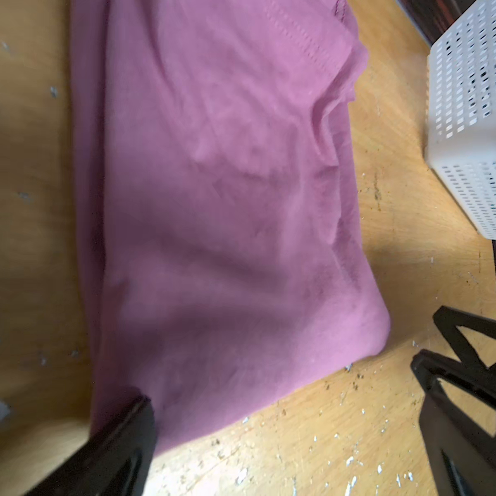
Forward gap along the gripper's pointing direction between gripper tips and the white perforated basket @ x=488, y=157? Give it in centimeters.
It's 24.0cm.
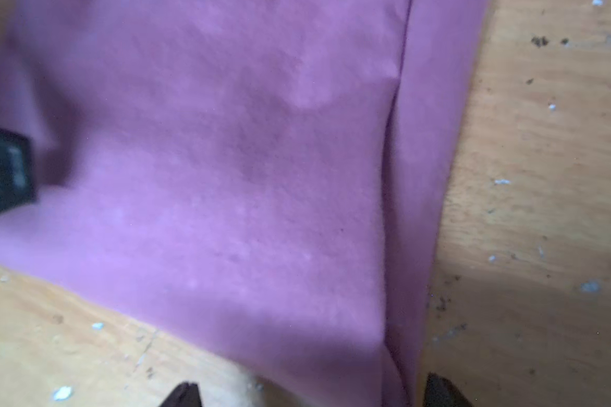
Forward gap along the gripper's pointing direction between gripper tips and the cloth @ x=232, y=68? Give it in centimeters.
It's 6.5cm.
